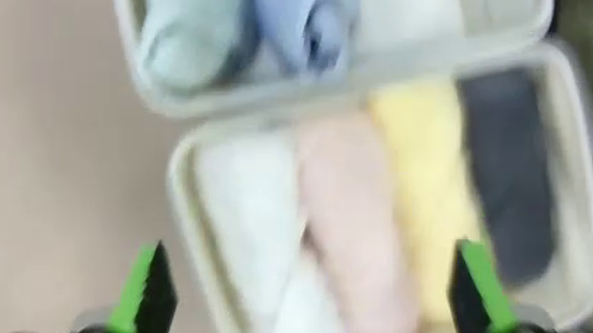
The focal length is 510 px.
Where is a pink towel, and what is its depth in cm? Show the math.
Location: (342, 154)
Opposite edges: (313, 239), (394, 222)
Size in the image = sqrt((394 - 313)**2 + (239 - 222)**2) = 83 px
Real size ~ 6.2 cm
Depth = focal length * real size / size in the image = 510 * 6.2 / 83 = 38.1 cm
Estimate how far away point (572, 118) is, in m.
0.324
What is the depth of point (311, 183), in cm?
36.2
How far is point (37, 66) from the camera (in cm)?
42.5
